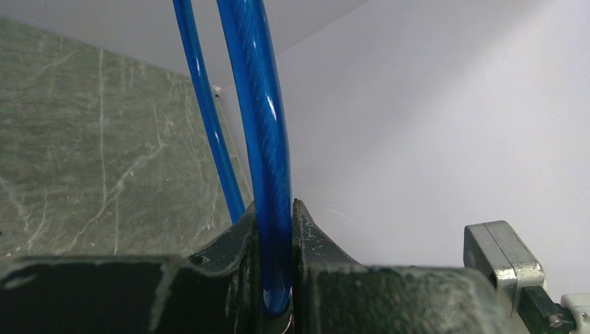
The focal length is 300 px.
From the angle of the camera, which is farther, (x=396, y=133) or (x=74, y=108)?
(x=396, y=133)

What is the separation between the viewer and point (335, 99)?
2.593 feet

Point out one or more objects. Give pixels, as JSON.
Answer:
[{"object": "blue cable", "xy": [264, 126]}]

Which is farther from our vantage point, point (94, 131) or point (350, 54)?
point (350, 54)

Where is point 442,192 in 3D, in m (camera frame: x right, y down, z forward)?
(0.350, 0.055, 0.705)

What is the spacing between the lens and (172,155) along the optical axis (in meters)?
0.631

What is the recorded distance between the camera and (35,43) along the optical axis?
46.2 cm

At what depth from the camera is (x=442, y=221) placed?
70.7 cm

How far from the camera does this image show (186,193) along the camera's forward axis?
629 mm

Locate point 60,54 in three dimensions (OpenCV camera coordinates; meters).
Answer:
(-0.387, -0.189, 0.492)

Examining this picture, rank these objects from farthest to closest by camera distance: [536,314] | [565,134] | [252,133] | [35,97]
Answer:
[565,134] → [35,97] → [536,314] → [252,133]

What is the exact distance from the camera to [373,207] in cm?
76.3

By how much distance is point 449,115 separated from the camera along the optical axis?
27.28 inches

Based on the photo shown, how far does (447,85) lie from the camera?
69.2 cm

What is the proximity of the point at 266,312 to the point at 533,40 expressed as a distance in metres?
0.806

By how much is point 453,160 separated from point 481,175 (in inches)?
2.59

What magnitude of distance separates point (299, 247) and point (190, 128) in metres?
0.686

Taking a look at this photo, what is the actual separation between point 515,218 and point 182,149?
75.9 cm
